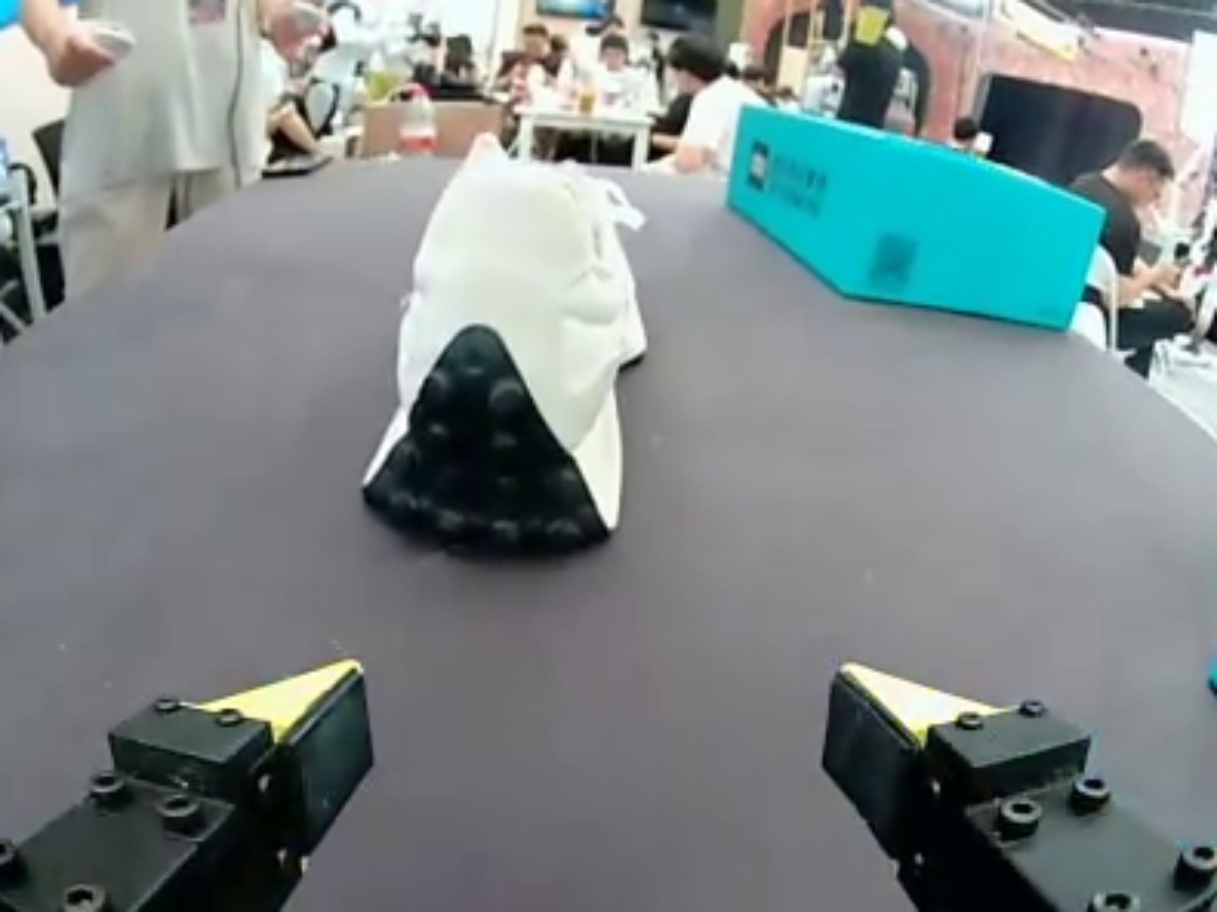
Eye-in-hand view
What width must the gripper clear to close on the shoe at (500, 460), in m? Approximately 0.067 m.
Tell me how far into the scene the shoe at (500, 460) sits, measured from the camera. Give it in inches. 7.6 in or so.
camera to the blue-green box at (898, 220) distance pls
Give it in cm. Depth: 47.6 cm.
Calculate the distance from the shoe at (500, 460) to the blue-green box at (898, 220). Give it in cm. About 43.7 cm.
